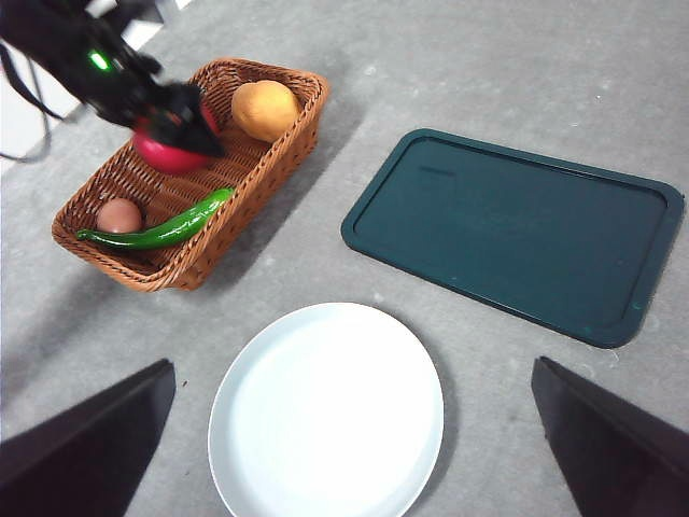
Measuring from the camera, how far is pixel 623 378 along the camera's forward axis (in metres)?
0.348

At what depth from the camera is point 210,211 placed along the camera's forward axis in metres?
0.486

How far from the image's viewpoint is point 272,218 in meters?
0.518

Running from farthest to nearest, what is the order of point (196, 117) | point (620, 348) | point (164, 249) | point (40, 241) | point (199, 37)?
point (199, 37) → point (40, 241) → point (164, 249) → point (196, 117) → point (620, 348)

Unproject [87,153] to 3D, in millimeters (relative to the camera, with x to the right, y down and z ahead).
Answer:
(-364, -142, 669)

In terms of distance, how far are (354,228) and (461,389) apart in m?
0.185

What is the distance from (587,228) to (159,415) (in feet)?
1.284

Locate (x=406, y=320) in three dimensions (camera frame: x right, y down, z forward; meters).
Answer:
(0.046, 0.054, 0.414)

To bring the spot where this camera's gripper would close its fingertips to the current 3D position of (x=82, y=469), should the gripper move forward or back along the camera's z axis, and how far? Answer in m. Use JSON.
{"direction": "back", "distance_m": 0.035}

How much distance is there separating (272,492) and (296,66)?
52.8 centimetres

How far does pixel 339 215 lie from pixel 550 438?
39.7 centimetres

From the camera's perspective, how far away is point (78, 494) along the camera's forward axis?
0.286 ft

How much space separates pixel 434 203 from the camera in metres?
0.471

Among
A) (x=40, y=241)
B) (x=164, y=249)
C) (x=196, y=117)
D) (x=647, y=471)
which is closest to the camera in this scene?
(x=647, y=471)

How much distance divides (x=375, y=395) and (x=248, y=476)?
0.369 ft

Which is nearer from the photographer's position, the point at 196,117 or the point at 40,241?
the point at 196,117

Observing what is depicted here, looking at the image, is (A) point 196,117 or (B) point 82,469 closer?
(B) point 82,469

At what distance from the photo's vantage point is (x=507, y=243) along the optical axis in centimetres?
42.6

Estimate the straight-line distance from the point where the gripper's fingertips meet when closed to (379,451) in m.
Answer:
0.260

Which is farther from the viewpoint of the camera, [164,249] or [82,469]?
[164,249]

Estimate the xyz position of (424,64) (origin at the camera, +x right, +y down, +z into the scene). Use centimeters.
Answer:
(8.8, -23.7, 59.7)

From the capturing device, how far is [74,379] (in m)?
0.465

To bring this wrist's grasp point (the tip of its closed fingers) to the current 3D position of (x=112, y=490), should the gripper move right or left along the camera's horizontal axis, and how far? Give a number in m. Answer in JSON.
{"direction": "left", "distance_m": 0.049}

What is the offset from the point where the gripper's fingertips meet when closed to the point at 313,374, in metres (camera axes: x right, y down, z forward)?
(-0.033, 0.068, 0.279)

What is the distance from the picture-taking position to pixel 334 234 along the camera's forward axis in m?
0.485

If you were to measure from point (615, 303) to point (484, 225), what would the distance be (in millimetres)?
123

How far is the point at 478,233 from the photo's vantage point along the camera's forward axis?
1.440 ft
